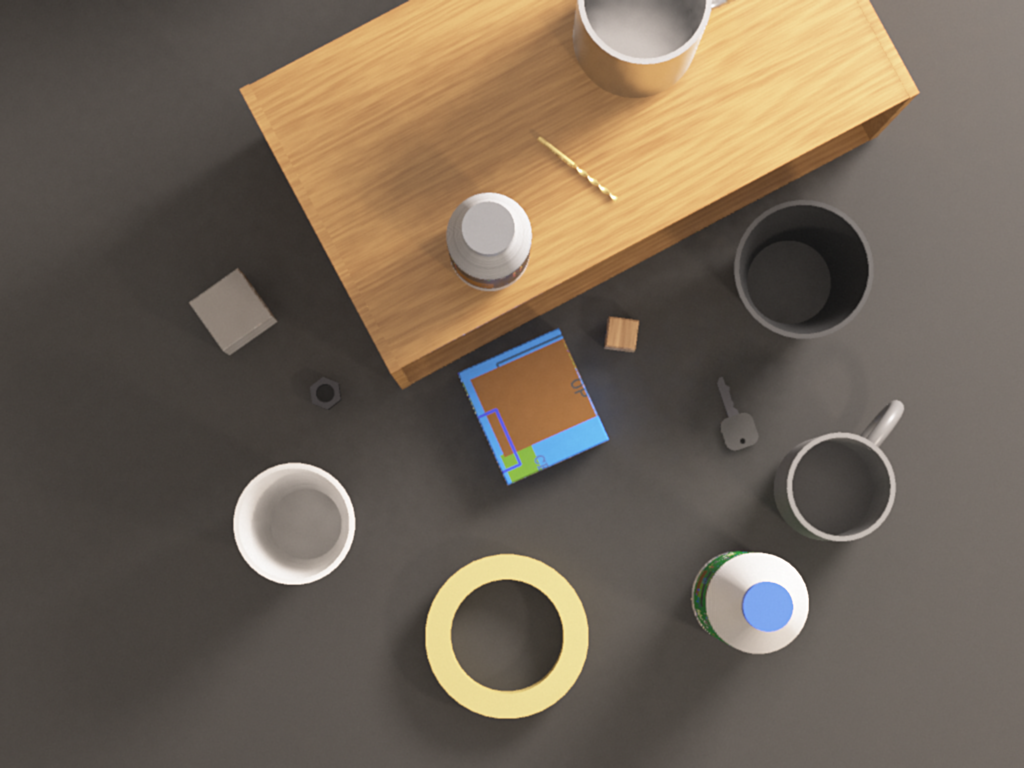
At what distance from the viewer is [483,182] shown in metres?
1.487

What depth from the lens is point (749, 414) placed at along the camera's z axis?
164.4 centimetres

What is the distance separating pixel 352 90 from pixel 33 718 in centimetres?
48.3

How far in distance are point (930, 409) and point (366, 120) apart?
0.442 metres

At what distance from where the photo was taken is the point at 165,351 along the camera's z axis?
1649mm

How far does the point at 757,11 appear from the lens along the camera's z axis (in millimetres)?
1493

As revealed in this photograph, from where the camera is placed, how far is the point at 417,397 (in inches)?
64.86

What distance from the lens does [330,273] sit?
1.652 m

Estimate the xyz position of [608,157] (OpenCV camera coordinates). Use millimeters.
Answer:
(59, -138, 1488)

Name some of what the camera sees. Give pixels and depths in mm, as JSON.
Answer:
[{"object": "bottle", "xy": [750, 601], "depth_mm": 1447}]

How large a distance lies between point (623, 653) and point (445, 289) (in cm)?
30.7

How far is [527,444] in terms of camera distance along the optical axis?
1617 millimetres

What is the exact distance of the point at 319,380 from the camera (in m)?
1.638

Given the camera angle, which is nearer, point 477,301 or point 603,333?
point 477,301

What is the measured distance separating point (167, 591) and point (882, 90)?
578 mm

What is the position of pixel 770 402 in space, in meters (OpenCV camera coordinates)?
(0.175, 0.013, 1.648)

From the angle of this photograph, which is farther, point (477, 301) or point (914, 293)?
point (914, 293)
